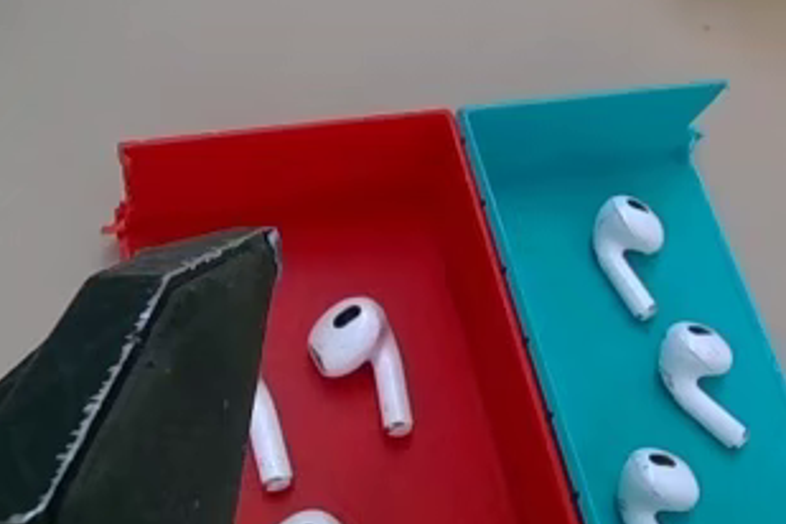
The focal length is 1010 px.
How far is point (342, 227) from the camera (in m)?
0.229
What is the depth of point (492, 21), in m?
0.278
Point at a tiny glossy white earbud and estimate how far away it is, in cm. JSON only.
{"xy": [693, 352], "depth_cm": 23.0}
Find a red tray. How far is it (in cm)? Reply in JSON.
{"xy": [461, 522], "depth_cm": 20.3}
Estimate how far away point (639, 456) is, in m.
0.214
